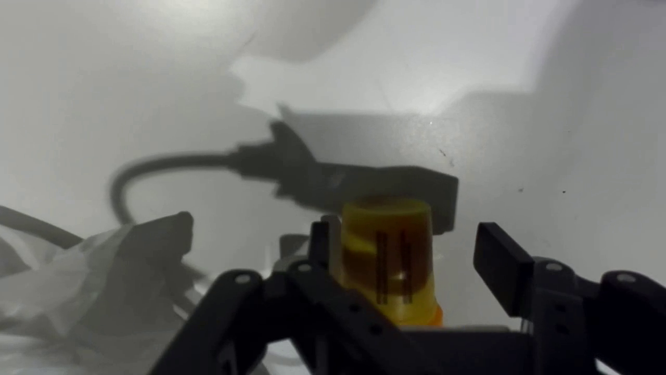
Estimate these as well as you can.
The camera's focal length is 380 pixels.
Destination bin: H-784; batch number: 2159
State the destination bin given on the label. The destination bin is H-784.
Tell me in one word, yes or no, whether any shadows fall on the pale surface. Yes
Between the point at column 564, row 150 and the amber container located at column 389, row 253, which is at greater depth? The point at column 564, row 150
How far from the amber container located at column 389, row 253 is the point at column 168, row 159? 108 millimetres
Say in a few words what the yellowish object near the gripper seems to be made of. Translucent plastic, it seems
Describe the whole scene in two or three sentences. A yellow-amber, cup-like object sits on a pale surface between the black jaws of a gripper. Dark shadows, including one of a curved cable, fall across the surface. Crumpled whitish material lies at the lower left.
